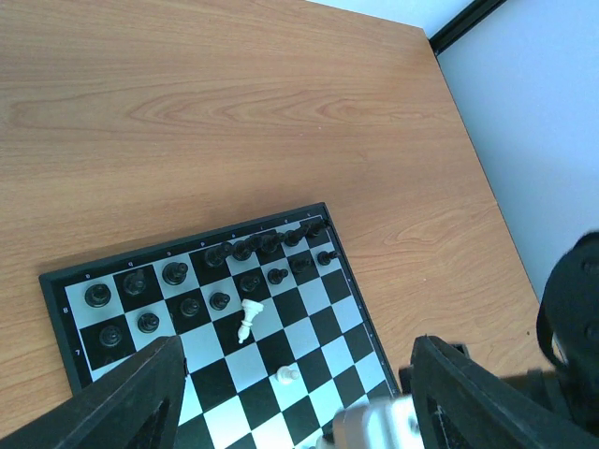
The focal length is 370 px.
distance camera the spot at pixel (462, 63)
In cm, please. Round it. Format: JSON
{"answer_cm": 75}
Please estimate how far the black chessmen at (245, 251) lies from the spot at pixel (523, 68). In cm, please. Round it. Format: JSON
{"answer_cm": 65}
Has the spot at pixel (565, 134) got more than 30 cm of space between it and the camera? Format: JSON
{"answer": true}
